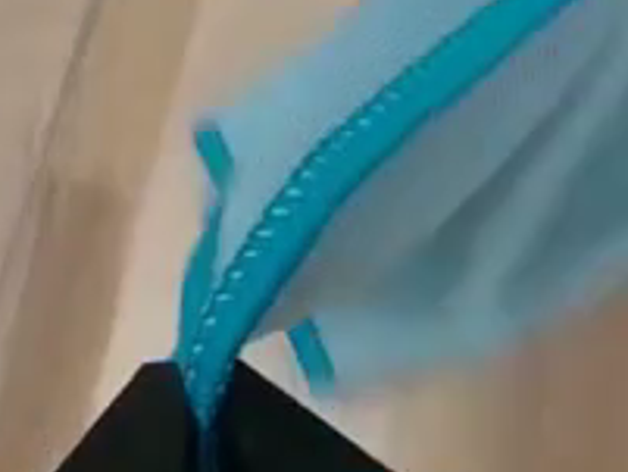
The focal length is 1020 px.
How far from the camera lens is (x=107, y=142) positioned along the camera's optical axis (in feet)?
0.875

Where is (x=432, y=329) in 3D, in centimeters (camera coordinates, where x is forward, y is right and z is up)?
(23.9, 2.5, -2.1)

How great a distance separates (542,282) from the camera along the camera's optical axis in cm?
23.9

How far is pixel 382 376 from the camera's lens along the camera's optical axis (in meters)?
0.243

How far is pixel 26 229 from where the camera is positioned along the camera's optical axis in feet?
0.871

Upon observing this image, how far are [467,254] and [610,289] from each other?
32 mm

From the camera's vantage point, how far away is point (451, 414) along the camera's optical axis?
0.785ft

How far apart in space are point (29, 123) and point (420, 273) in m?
0.114

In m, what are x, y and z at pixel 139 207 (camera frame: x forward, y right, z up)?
(0.261, -0.046, 0.007)

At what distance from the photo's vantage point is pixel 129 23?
273 mm

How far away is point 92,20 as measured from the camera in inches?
10.81

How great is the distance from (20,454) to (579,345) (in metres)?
0.137

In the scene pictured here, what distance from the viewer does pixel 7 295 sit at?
0.263 meters

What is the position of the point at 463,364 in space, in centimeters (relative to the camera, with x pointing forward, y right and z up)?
(24.1, 3.2, -2.9)

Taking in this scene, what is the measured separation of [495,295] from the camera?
238mm
